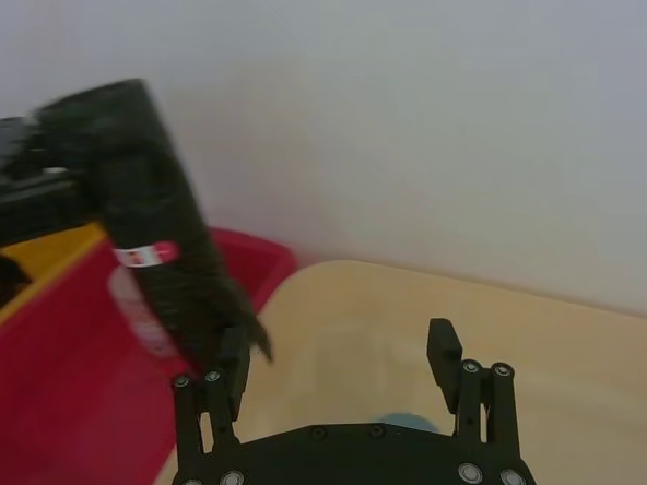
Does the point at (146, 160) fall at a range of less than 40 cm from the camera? yes
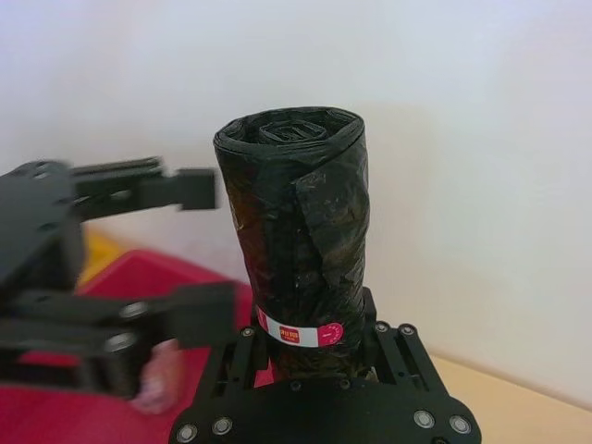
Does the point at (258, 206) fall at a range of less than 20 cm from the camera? yes
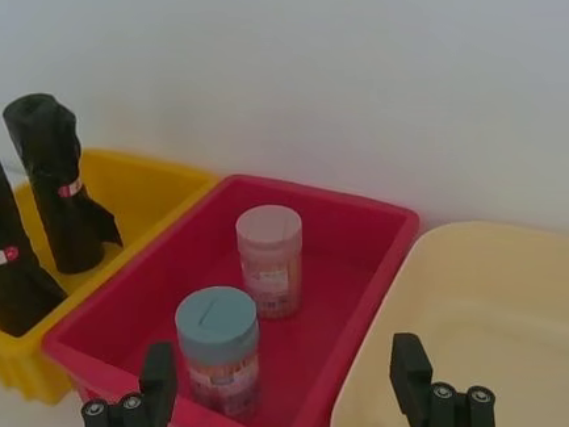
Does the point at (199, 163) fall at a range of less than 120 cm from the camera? yes
